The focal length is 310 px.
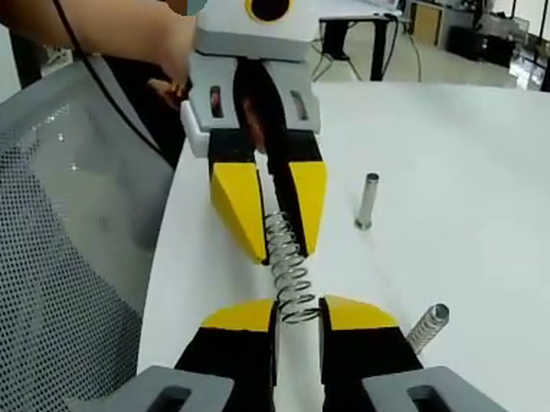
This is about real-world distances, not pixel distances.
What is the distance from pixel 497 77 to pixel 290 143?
4676 mm

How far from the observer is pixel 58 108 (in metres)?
0.222

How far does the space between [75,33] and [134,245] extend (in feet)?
0.708

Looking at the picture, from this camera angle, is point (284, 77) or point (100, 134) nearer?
point (284, 77)

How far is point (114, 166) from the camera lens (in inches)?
11.23

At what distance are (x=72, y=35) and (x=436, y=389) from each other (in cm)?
33.2

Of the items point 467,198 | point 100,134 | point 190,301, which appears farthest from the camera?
point 467,198

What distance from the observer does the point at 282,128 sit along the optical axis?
167 mm

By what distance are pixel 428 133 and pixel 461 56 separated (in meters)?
4.955

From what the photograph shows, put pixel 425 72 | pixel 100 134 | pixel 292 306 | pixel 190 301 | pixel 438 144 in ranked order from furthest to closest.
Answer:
pixel 425 72
pixel 438 144
pixel 100 134
pixel 190 301
pixel 292 306

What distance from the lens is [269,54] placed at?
0.176 meters

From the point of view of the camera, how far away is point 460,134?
0.427 metres

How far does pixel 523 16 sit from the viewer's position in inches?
126.42

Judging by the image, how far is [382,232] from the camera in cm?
28.0

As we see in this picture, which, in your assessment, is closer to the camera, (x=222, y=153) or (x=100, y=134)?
(x=222, y=153)

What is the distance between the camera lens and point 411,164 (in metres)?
0.364

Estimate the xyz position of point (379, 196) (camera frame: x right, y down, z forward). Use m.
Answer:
(0.114, -0.009, 0.321)

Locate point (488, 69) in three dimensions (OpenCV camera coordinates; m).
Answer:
(3.243, -1.961, 3.433)

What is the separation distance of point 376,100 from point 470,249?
14.41 inches

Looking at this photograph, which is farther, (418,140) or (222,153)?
(418,140)

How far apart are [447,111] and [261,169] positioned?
0.388m

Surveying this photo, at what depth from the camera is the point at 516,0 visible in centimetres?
319.1

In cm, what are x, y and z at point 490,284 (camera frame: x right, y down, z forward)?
(19.2, 7.8, 22.0)
